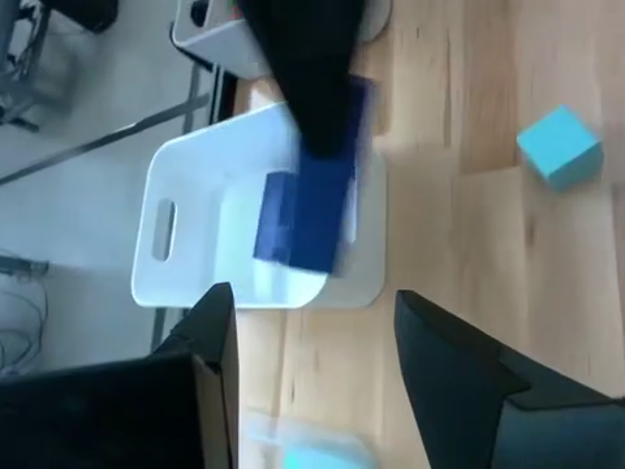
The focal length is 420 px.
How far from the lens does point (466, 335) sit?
76 millimetres

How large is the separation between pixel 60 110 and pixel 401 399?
3702 millimetres

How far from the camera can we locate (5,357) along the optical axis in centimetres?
236.3

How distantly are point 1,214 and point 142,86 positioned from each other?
194.3cm

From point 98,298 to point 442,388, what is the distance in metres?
2.525

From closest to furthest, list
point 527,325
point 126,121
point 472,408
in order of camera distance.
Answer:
point 472,408
point 527,325
point 126,121

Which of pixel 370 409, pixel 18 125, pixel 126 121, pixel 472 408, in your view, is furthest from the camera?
pixel 18 125

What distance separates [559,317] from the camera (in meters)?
0.230

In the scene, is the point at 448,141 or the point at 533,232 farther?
the point at 448,141

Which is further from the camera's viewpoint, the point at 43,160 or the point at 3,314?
the point at 43,160

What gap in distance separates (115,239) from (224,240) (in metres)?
2.173

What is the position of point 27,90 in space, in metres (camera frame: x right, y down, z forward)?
(-2.051, -1.038, 3.021)

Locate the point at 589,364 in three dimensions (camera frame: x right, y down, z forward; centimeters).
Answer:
(14.5, 6.8, 21.7)

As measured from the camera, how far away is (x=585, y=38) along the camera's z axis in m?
0.258

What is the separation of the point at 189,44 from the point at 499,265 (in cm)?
32.4

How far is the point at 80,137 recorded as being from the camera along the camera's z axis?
9.462 feet

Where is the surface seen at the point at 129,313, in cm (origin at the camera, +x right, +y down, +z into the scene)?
(-90.4, 39.0, 207.6)

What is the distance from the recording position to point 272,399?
33.3cm

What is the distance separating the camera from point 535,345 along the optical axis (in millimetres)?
234

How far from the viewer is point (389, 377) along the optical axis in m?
0.280

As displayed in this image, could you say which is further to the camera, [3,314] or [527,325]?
[3,314]

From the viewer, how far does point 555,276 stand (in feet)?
0.776

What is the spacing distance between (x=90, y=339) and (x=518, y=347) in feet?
7.948
